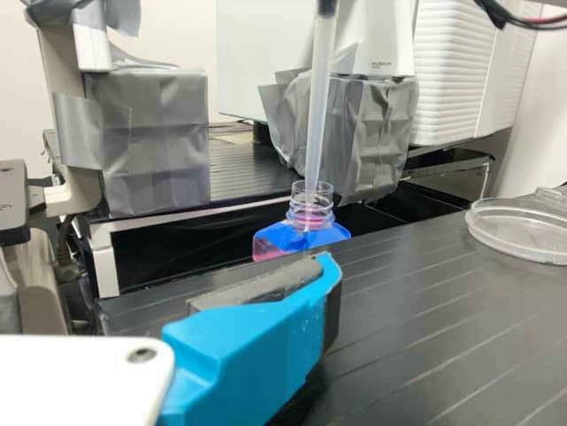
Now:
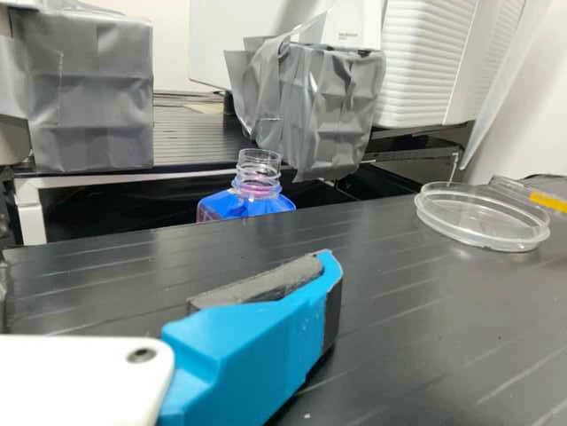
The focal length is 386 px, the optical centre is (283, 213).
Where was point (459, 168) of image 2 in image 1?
[490, 177]
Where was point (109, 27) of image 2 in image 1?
[170, 81]
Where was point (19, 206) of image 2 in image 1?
[93, 250]
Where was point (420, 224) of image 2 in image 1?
[474, 242]
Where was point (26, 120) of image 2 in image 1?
[100, 170]
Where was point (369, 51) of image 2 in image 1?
[403, 77]
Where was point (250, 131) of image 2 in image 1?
[287, 159]
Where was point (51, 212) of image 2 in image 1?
[121, 252]
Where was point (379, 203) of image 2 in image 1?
[430, 223]
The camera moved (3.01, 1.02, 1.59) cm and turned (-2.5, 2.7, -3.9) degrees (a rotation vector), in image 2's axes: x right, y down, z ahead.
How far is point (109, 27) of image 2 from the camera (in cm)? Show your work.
Same point in image 1: (170, 81)
Lens distortion: small
Corrected for the turn = (170, 81) rotated by (2.5, -2.7, 3.9) degrees = (158, 51)
Disparity in x = 158 - 109 = 49 px
Pixels from centre = 158 - 283 = -125 px
Depth = (focal length * move right - pixels from centre * move ahead) / disparity = (386 * 3.01 - (-125) * 1.59) / 49 = (1161.86 - (-198.75)) / 49 = 1360.61 / 49 = 27.8 cm
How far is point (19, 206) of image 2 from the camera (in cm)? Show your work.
Same point in image 1: (93, 250)
Lens distortion: small
Corrected for the turn = (93, 250) rotated by (2.5, -2.7, 3.9) degrees = (69, 220)
Disparity in x = 69 - 19 = 50 px
Pixels from centre = 69 - 283 = -214 px
Depth = (focal length * move right - pixels from centre * move ahead) / disparity = (386 * 3.01 - (-214) * 1.59) / 50 = (1161.86 - (-340.26)) / 50 = 1502.12 / 50 = 30.0 cm
